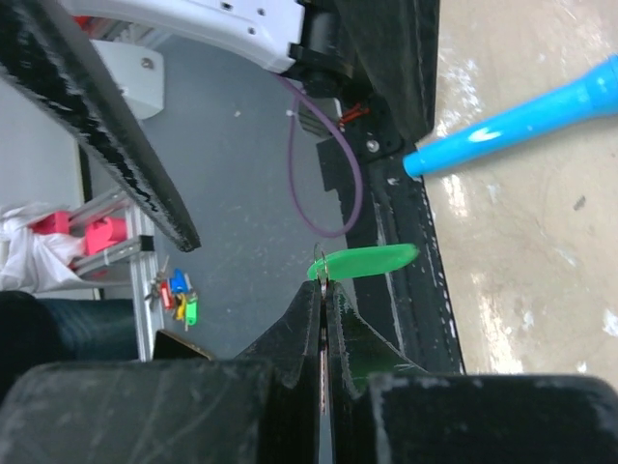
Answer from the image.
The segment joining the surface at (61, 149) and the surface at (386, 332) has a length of 2.619 m.
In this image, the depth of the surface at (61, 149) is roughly 2.512 m.
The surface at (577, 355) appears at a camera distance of 0.368 m.
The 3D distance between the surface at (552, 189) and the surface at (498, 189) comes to 0.049 m.
